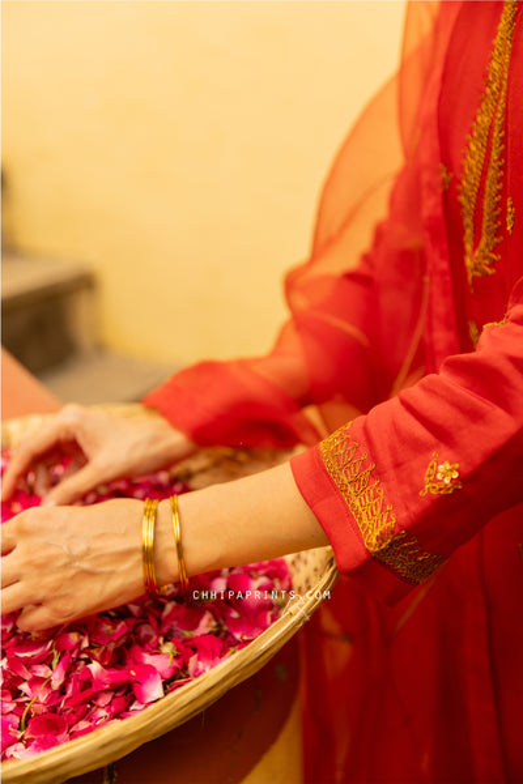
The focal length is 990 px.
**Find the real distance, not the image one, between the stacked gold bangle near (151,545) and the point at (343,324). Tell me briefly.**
approx 32.5 cm

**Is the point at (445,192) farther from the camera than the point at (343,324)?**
no

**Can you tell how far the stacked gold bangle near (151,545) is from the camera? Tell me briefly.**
65.2 cm from the camera.

